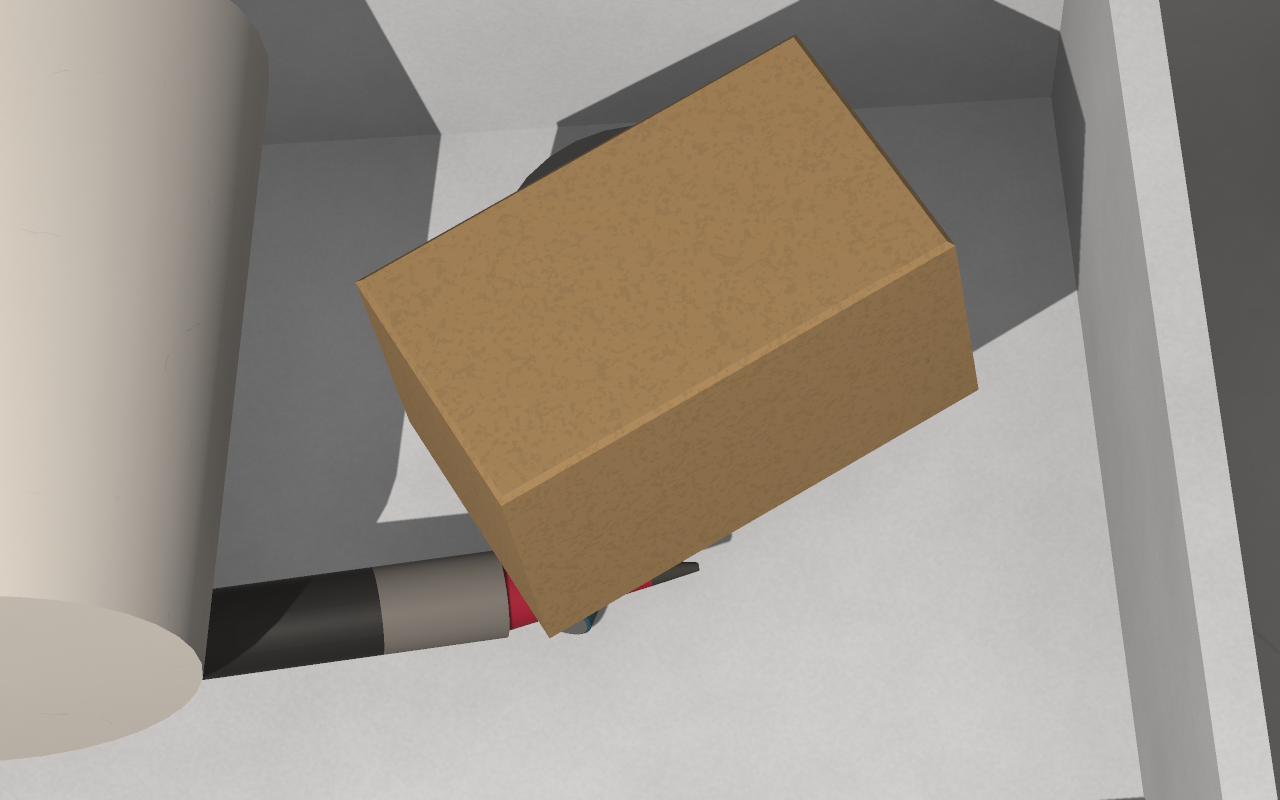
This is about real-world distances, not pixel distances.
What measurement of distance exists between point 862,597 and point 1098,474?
43 mm

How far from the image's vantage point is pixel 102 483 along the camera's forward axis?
1.927 ft

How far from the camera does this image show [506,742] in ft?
2.186

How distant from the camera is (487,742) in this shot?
0.666 meters

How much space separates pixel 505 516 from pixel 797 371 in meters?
0.046

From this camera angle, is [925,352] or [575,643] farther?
[575,643]

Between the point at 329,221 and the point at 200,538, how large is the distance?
118mm

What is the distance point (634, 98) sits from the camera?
714mm

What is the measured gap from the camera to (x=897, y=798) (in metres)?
0.661

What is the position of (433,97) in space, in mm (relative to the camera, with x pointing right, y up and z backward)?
(-33, 49, -710)

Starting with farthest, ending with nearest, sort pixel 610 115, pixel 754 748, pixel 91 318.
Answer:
pixel 610 115
pixel 754 748
pixel 91 318

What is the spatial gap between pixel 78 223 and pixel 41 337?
1.8cm

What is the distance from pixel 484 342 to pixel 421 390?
0.012 metres

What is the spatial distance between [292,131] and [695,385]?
13.7 centimetres

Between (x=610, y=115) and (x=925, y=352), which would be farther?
(x=610, y=115)

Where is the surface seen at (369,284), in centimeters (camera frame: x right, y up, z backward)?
(-3.8, 1.6, -61.9)

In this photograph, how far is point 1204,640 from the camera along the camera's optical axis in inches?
23.37

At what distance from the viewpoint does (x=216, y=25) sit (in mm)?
622

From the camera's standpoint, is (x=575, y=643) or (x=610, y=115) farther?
(x=610, y=115)

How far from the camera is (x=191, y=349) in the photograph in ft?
1.989

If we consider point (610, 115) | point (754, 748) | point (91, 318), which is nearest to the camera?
point (91, 318)

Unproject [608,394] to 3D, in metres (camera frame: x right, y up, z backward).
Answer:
(-0.004, 0.001, -0.604)

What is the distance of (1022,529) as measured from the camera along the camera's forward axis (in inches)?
26.89
